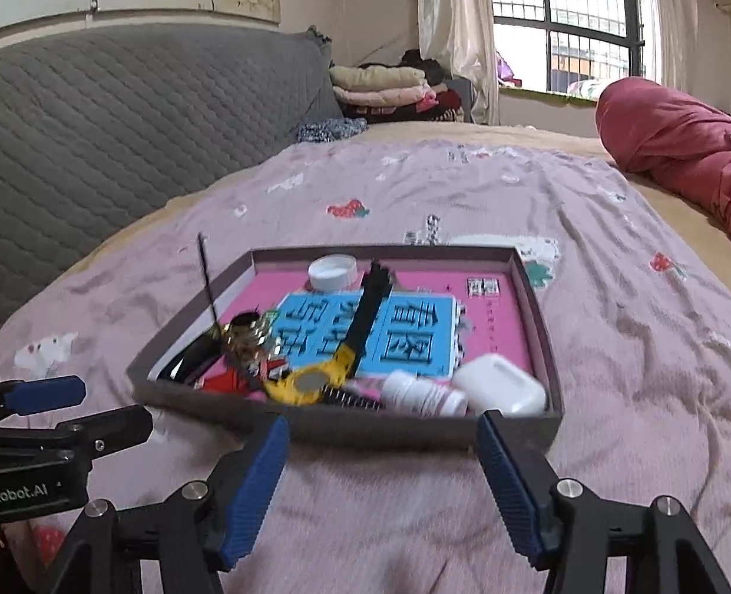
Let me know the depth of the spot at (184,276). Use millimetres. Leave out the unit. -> 434
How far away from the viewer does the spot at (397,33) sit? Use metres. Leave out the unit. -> 2.251
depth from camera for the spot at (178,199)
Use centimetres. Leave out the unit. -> 80.9
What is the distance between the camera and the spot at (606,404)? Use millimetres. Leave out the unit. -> 204
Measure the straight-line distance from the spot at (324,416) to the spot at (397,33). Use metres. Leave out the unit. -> 2.966
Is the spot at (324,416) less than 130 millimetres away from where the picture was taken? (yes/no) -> No.
